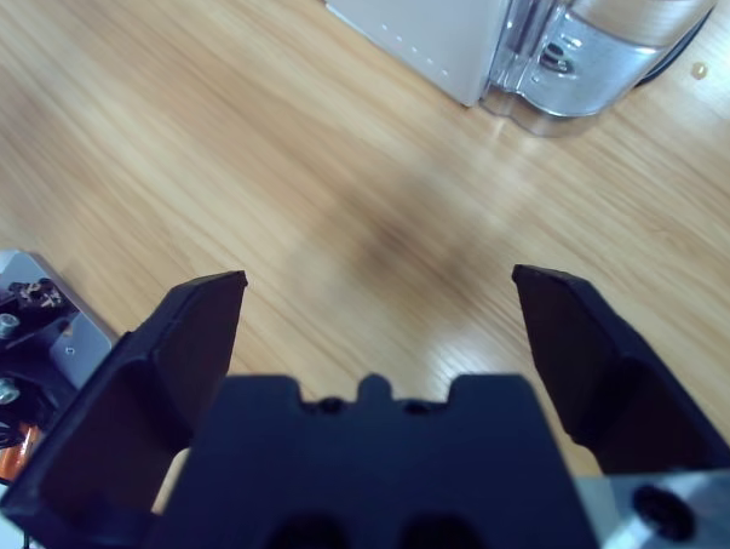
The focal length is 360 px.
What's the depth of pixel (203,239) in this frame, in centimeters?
25.2 cm.

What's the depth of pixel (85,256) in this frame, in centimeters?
26.4 cm.

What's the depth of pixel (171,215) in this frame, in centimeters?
25.7 cm.

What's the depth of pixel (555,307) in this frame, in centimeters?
9.6 cm.

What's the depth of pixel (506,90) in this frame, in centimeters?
20.9 cm.

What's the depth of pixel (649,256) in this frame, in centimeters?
21.2 cm.

